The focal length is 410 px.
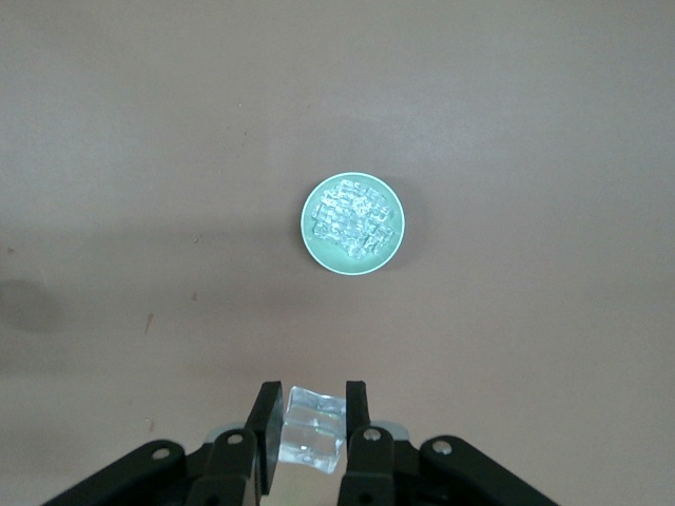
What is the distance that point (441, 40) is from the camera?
1.748ft

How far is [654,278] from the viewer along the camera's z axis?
0.588 metres

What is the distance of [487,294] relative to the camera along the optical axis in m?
0.599

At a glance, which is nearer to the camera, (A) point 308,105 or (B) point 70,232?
(A) point 308,105

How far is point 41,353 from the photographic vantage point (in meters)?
0.636

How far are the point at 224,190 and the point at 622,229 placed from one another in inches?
22.42

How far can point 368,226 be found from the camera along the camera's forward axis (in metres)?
0.557

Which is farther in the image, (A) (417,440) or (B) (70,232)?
(A) (417,440)

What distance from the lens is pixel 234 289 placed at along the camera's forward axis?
608 millimetres

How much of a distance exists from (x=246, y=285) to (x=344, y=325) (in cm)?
15.8

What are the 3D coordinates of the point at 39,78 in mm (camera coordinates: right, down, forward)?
(-412, -242, 555)

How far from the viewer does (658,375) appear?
0.618 meters

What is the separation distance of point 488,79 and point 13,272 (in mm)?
743

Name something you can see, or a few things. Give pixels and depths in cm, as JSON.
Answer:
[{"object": "ice cube", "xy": [313, 434], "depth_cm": 17.4}]

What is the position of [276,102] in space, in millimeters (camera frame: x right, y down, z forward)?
(-86, -207, 554)

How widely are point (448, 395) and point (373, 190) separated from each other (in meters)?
0.342

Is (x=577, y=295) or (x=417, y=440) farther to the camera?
(x=417, y=440)

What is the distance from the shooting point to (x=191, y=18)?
535 millimetres
